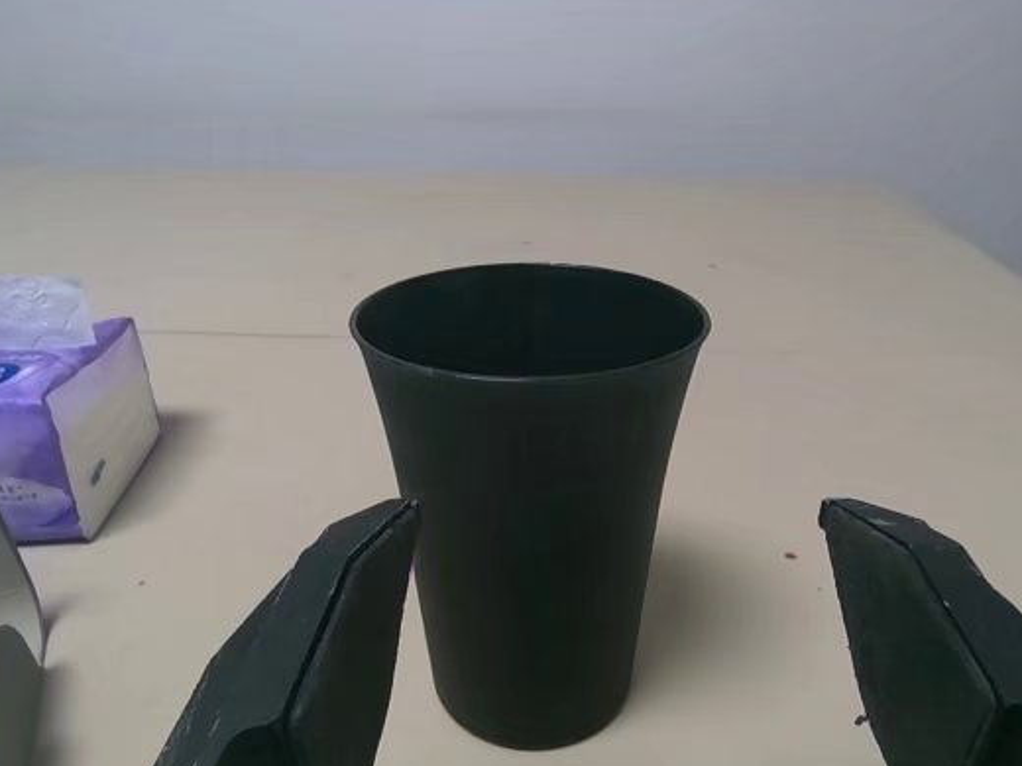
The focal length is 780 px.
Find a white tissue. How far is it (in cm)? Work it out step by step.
Position in the image: (2, 313)
Edges: (7, 275), (7, 348)
Span in the image = 348 - 275 = 73 px
Physical span ≈ 2.8 cm
Distance = focal length × physical span / span in the image = 780 × 2.8 / 73 = 29.9 cm
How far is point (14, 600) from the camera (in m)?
0.254
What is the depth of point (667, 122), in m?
1.055
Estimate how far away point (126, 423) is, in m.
0.337
